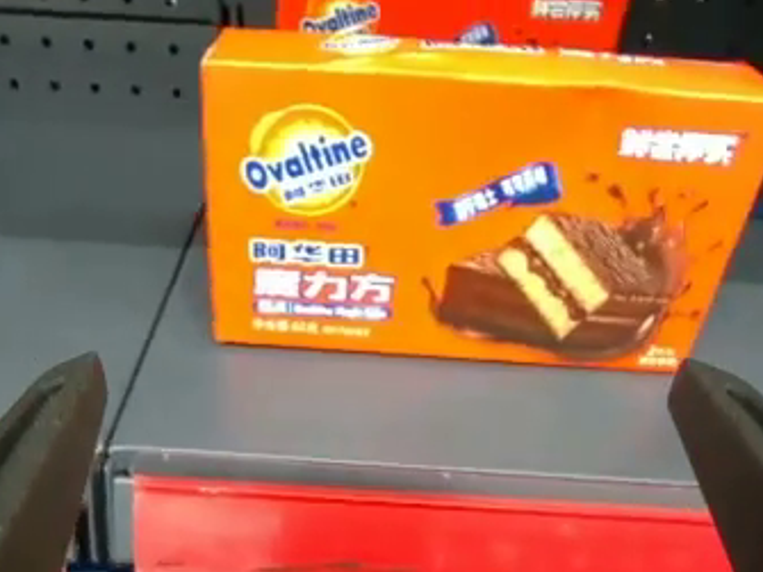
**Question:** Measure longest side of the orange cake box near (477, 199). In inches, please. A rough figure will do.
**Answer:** 7 inches.

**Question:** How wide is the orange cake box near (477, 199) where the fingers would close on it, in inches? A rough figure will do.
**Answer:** 4 inches.

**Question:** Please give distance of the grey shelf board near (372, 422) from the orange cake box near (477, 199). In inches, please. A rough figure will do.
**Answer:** 3 inches.

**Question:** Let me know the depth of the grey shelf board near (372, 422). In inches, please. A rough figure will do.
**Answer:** 10 inches.

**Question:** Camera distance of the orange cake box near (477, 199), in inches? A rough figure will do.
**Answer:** 9 inches.

